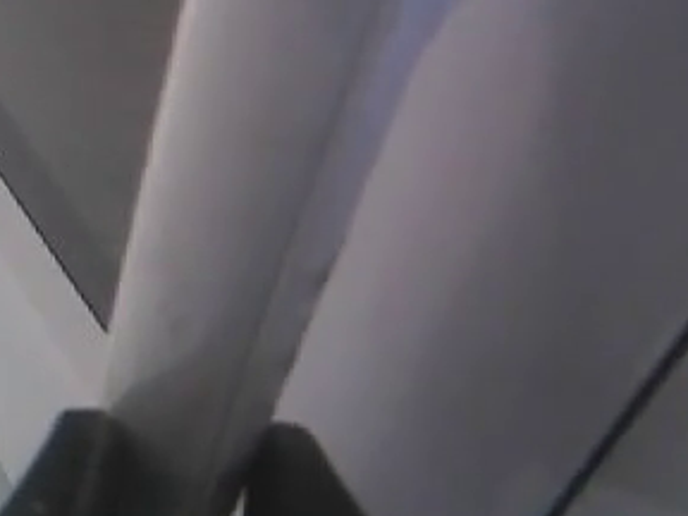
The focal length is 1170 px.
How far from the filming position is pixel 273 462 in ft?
0.347

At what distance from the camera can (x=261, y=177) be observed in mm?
89

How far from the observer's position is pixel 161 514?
11.1cm

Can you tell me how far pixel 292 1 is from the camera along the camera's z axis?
8.3 cm

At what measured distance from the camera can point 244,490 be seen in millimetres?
107

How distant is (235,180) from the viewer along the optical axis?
0.295 feet

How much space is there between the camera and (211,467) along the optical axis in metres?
0.106
